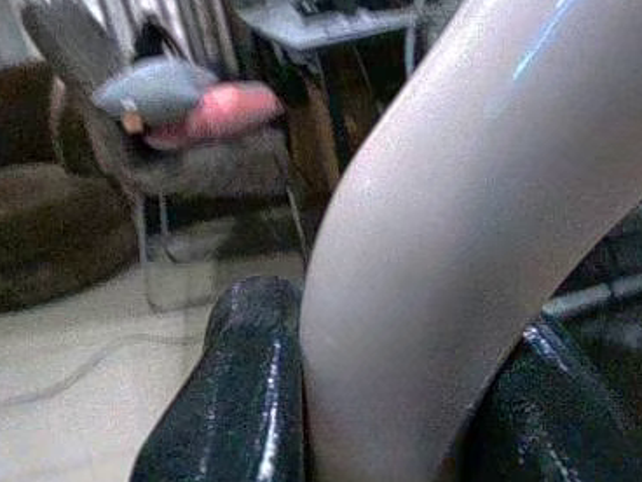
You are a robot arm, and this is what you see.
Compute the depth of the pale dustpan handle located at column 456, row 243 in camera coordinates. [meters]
Looks like 0.061 meters.
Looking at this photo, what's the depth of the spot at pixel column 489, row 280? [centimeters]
About 6.3 centimeters from the camera.
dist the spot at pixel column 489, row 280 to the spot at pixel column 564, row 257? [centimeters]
About 0.8 centimeters apart.
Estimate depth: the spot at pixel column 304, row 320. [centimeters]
7.3 centimeters or so.
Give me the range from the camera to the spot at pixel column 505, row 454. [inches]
Estimated at 2.5 inches.
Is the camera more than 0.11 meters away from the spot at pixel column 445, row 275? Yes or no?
no
